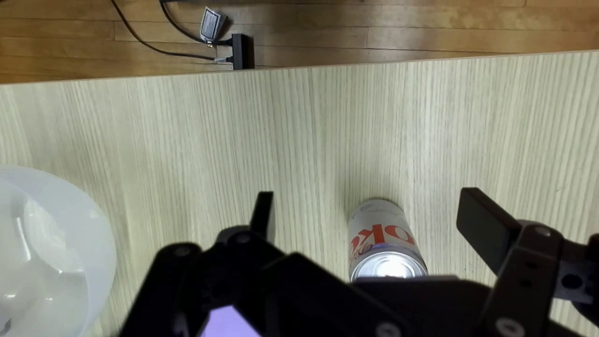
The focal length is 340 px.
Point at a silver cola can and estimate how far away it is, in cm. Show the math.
Location: (383, 248)
Edges: (349, 241), (413, 236)
Size in pixels = sqrt((413 - 349)^2 + (241 - 236)^2) = 64 px
Real size ≈ 4.9 cm
Depth = focal length * real size / size in pixels = 340 * 4.9 / 64 = 26.0 cm
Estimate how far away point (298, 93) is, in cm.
31.9
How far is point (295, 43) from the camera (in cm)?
102.7
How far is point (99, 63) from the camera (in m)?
1.14
